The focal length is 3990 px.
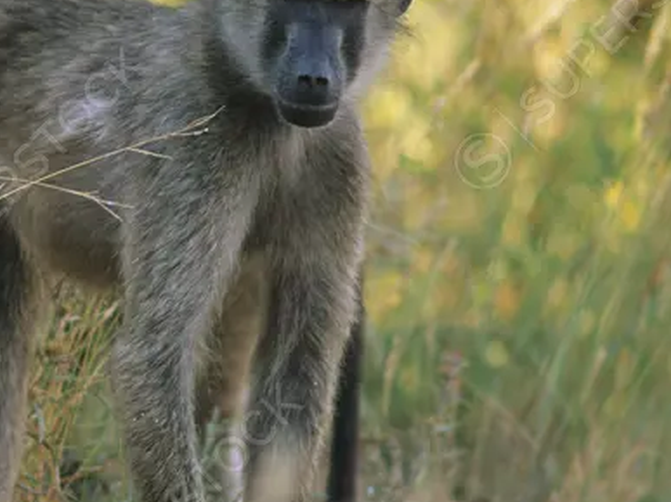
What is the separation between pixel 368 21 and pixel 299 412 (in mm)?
920

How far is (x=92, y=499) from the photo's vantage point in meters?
10.4

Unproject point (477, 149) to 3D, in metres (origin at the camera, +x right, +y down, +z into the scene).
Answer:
(0.48, -0.34, 13.41)

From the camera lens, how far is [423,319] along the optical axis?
12.4 metres

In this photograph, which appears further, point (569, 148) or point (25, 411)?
point (569, 148)

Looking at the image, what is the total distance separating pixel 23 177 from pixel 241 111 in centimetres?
71

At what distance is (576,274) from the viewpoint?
41.8 feet

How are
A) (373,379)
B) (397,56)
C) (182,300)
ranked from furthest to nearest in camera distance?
(373,379) > (397,56) > (182,300)

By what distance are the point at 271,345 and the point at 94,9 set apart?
983 mm

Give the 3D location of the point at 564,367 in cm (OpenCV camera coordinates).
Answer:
(70, 36, 1219)

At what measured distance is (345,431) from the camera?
10.0 metres

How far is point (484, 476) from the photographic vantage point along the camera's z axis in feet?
39.3

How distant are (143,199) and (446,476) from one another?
304cm

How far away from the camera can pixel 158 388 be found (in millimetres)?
8431

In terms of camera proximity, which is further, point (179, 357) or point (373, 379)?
point (373, 379)

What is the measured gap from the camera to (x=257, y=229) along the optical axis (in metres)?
9.05

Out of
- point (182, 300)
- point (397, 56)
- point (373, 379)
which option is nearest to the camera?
point (182, 300)

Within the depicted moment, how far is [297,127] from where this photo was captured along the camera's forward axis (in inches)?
349

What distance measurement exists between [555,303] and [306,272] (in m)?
4.17

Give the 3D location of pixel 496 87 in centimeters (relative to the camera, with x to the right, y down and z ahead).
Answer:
(58, -59, 1442)

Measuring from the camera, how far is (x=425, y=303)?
12.5 m

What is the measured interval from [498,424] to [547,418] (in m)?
0.25
